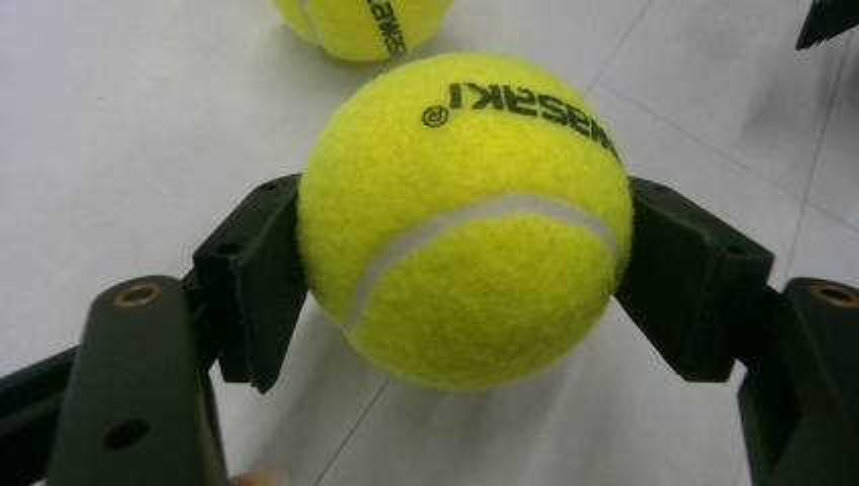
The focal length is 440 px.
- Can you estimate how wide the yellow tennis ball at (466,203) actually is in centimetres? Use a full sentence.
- The yellow tennis ball at (466,203) has a width of 6.4 centimeters.
